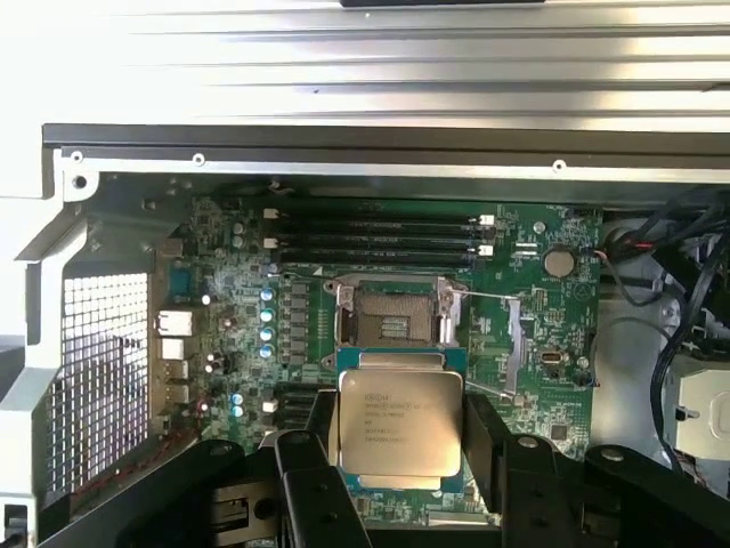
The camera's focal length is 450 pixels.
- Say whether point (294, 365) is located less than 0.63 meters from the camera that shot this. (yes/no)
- Yes
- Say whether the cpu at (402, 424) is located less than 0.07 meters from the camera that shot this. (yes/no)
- No
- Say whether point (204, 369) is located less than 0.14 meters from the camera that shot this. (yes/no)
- No
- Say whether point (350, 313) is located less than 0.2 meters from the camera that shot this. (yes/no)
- No
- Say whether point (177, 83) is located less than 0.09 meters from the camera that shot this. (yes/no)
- No
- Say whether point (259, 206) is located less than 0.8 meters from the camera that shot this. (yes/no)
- Yes
